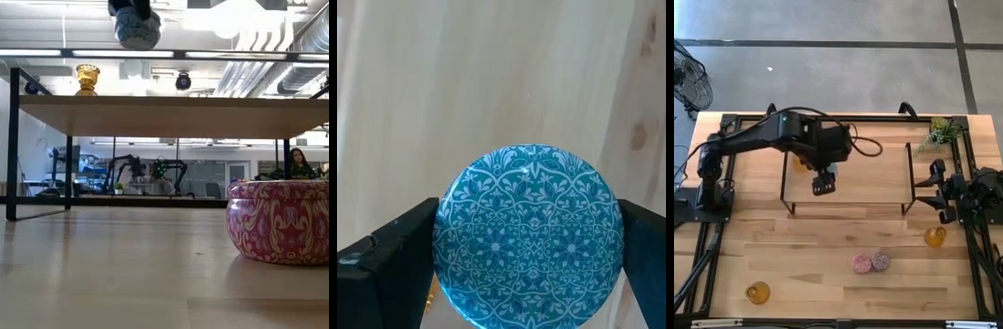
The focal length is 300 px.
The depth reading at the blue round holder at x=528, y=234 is 86 mm.
